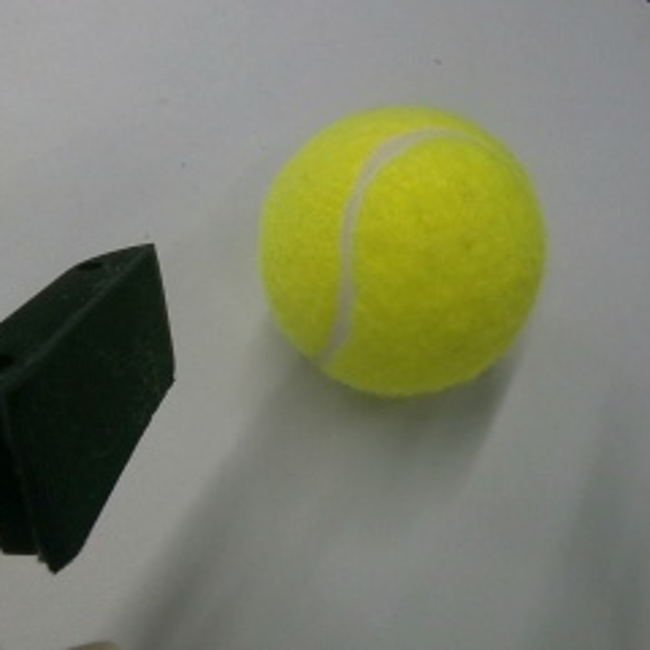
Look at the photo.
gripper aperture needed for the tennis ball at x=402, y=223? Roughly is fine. 0.06 m
